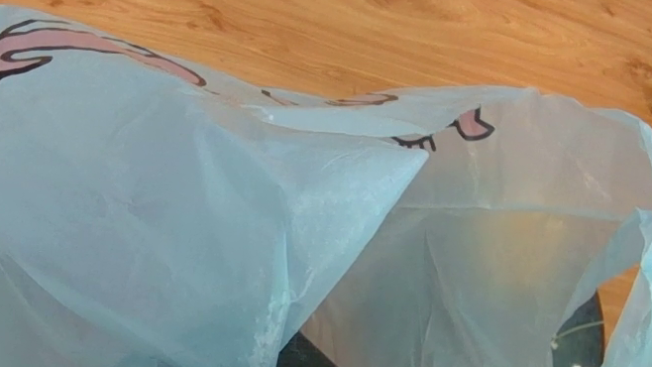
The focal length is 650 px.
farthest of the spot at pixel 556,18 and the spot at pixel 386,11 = the spot at pixel 556,18
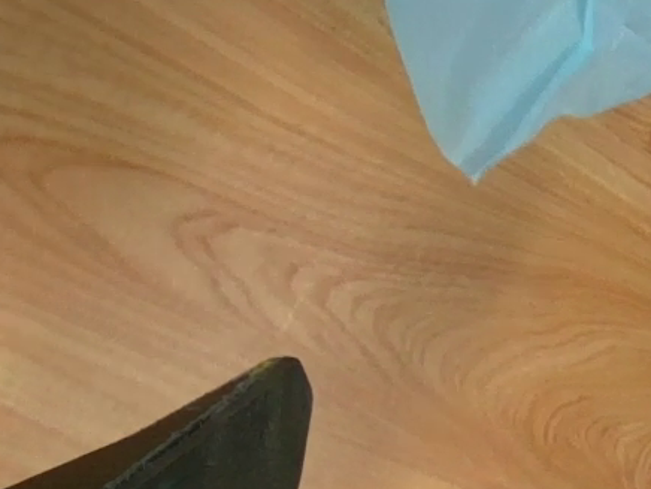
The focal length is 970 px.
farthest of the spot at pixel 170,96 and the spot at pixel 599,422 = the spot at pixel 599,422
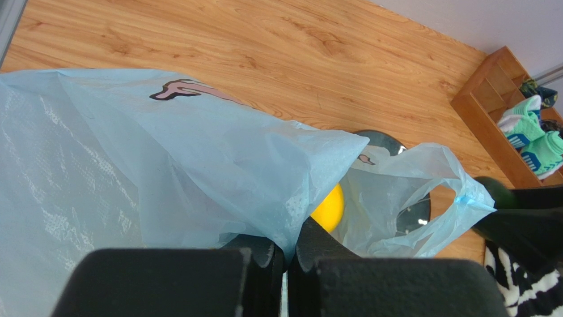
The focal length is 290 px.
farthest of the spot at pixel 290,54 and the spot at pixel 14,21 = the spot at pixel 290,54
